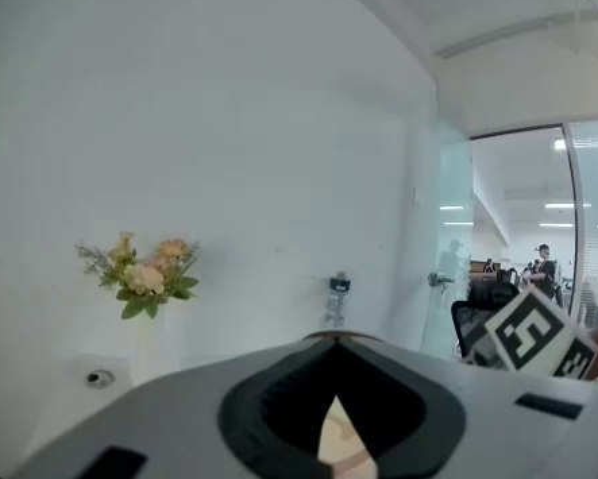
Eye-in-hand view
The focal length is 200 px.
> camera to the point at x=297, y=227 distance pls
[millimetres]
618
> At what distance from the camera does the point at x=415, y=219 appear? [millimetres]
942
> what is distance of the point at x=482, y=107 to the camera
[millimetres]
1140
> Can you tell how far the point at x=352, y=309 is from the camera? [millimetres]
745
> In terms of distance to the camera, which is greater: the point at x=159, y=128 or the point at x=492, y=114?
point at x=492, y=114
